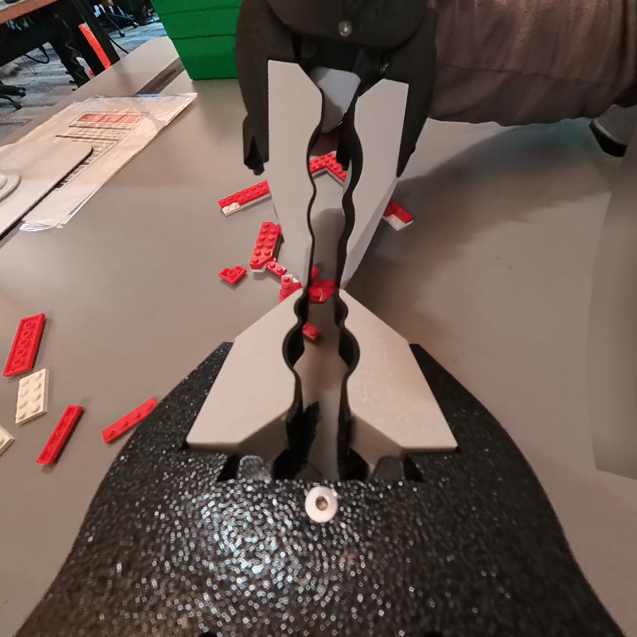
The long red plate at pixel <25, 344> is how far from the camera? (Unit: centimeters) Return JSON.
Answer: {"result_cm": 19.4}
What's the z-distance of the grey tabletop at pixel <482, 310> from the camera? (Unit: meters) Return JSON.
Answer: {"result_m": 0.178}
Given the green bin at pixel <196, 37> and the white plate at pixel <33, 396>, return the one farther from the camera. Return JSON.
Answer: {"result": "green bin"}
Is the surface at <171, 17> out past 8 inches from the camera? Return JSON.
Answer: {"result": true}
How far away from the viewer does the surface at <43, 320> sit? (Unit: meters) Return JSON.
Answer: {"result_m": 0.208}
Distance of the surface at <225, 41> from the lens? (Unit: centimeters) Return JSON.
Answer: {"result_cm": 39.1}
